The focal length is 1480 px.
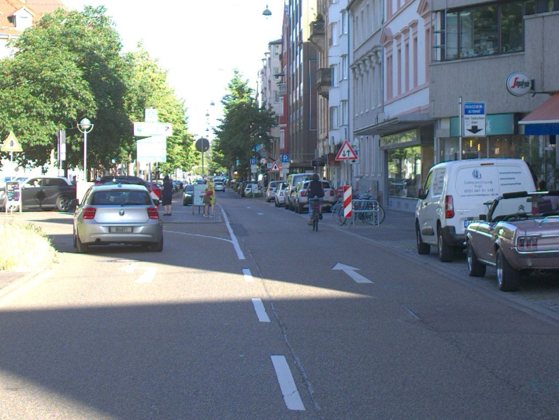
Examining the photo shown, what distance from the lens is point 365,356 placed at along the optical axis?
13.0 metres

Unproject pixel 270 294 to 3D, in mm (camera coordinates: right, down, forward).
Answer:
(-118, 1080, 19024)

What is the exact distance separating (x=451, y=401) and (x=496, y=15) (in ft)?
150

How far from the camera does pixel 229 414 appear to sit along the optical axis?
953 cm

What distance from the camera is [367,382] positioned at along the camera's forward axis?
11.4 metres

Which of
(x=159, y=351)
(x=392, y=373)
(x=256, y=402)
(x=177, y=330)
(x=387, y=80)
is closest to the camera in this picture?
(x=256, y=402)

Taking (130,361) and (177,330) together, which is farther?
(177,330)

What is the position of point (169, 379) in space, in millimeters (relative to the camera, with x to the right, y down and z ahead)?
(-834, 1278, 11294)

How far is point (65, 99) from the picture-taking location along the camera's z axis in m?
72.6

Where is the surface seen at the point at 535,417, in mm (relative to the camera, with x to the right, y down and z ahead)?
(1689, 1357, 9865)

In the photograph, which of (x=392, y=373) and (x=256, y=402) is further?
(x=392, y=373)

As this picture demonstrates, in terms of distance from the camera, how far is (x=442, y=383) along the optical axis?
11.3 meters

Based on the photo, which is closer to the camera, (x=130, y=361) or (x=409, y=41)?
(x=130, y=361)

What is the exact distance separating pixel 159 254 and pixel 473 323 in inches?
525

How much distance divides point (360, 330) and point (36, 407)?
5845 millimetres

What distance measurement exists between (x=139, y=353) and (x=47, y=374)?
1592 millimetres

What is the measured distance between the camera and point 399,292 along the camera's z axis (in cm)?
1991

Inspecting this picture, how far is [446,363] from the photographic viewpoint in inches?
496

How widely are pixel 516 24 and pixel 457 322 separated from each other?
3769cm

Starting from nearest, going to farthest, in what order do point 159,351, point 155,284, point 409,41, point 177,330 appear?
point 159,351, point 177,330, point 155,284, point 409,41

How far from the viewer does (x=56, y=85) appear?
73613 millimetres

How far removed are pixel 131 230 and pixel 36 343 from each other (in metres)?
15.7

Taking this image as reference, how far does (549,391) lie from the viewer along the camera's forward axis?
1112cm
